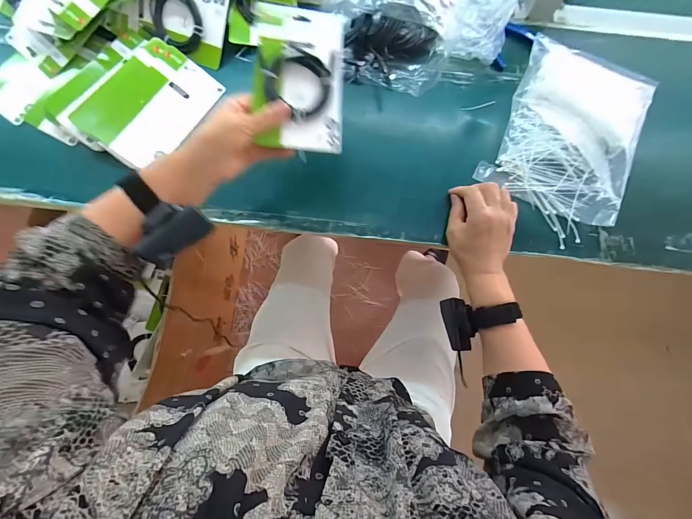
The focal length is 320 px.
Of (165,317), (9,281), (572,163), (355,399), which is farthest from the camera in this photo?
(165,317)

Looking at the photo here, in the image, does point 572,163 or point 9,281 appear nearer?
point 9,281

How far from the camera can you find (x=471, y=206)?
16.63 inches

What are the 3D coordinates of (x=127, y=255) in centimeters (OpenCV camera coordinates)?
(-22.0, -0.4, 32.6)

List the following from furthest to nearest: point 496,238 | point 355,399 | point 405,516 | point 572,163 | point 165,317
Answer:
point 165,317 > point 572,163 > point 496,238 > point 355,399 > point 405,516

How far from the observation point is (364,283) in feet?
3.907

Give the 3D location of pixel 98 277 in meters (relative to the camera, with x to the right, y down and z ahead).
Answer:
(-0.238, 0.017, 0.310)

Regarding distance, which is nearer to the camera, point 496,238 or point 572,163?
point 496,238

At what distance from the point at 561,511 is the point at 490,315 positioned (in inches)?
8.27

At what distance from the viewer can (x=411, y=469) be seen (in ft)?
0.826

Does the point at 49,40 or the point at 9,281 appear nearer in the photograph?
the point at 9,281

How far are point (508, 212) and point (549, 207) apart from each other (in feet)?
0.275

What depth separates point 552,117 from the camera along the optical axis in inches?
19.13

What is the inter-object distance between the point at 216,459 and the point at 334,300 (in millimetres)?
968

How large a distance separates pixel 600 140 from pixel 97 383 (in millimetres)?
690

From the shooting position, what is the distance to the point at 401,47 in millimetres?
516

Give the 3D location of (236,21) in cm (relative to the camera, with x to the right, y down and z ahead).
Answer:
(-17.5, -38.0, 51.6)

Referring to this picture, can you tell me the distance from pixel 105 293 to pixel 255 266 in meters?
0.891

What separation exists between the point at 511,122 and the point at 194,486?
575 mm

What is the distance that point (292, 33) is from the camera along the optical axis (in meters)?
0.392

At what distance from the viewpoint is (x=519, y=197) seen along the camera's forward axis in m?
0.477

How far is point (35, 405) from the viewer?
0.199 metres

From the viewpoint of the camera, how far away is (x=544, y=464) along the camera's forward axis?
30.7cm
